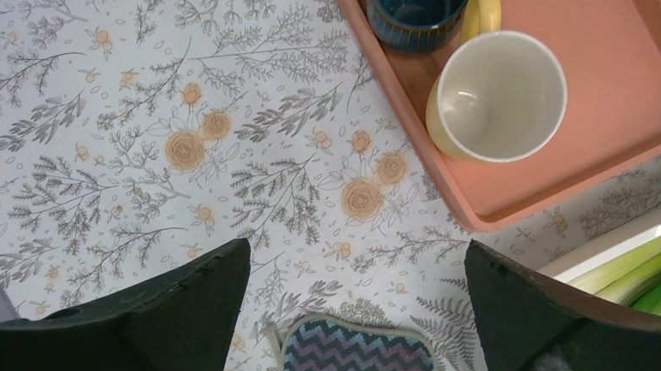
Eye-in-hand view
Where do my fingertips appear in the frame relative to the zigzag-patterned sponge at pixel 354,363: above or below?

In the frame, the fingertips are above the zigzag-patterned sponge at pixel 354,363.

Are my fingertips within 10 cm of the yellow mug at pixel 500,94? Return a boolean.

False

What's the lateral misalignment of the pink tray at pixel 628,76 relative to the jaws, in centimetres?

23.9 cm to the right, more or less.

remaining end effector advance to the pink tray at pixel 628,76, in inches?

Looks like 8.2 in.

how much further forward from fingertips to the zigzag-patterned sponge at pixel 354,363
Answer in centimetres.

Approximately 2.3 cm.

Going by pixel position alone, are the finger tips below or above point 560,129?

In the picture, the finger tips are below point 560,129.

